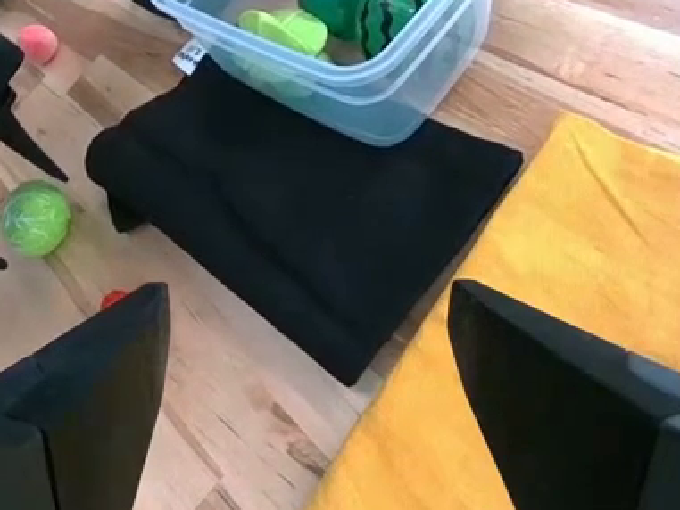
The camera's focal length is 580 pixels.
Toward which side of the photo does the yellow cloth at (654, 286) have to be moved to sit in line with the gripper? Left
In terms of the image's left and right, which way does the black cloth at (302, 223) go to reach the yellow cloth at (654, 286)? Right
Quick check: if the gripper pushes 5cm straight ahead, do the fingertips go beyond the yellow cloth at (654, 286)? No
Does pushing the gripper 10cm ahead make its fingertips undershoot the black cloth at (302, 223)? Yes
